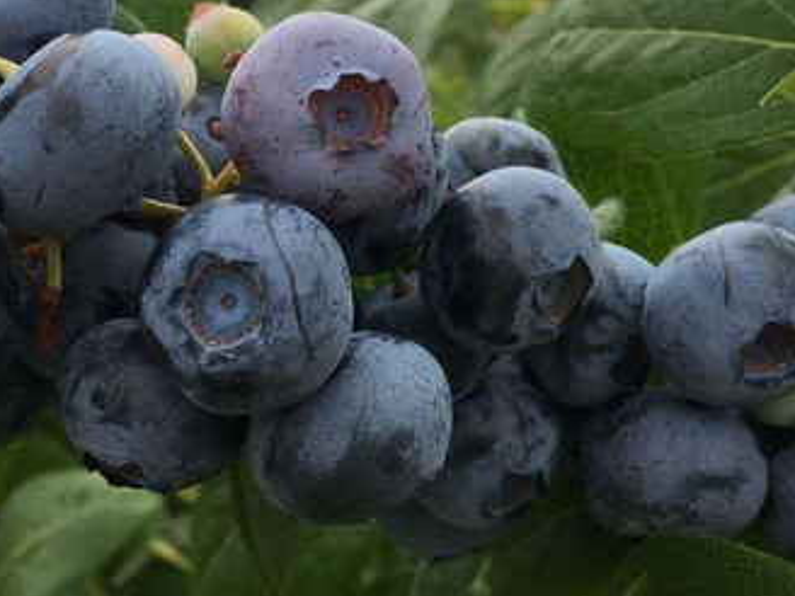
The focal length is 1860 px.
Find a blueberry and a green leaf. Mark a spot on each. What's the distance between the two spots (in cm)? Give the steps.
Blueberry: pixel (248, 304), depth ≈ 13.0 cm
Green leaf: pixel (699, 44), depth ≈ 18.7 cm
Gap in the image plane ≈ 5.0 cm
Depth gap = 18.7 − 13.0 = 5.7 cm
Total distance = √(gap in the image plane² + depth gap²) = √(5.0² + 5.7²) = 7.6 cm
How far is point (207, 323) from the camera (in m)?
0.131
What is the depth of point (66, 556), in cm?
24.6
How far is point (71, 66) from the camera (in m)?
0.130
